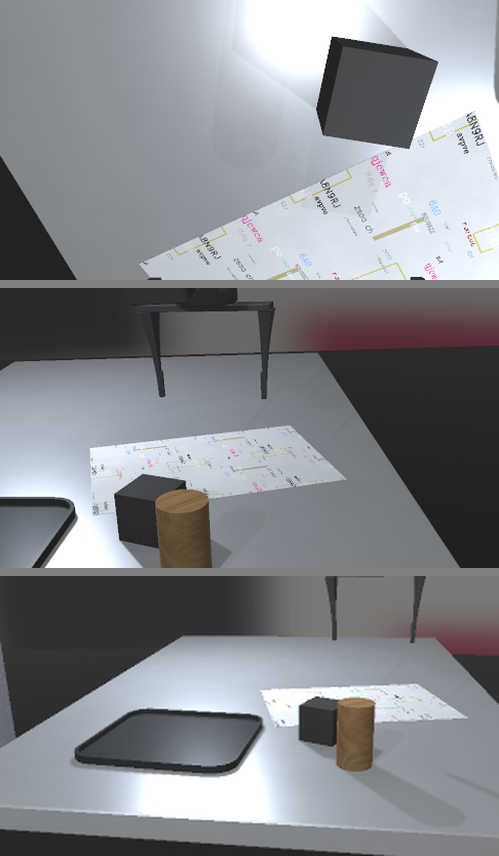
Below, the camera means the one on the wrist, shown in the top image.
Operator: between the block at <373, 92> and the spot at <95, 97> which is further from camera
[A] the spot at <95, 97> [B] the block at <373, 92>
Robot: A
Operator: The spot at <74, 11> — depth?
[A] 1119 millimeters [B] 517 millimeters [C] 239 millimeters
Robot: C
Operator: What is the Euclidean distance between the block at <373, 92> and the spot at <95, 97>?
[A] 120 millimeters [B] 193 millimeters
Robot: B
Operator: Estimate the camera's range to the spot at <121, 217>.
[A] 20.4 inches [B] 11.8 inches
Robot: B
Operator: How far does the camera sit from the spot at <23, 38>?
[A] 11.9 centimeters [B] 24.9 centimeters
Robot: B
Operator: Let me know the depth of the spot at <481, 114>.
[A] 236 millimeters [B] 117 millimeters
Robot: A
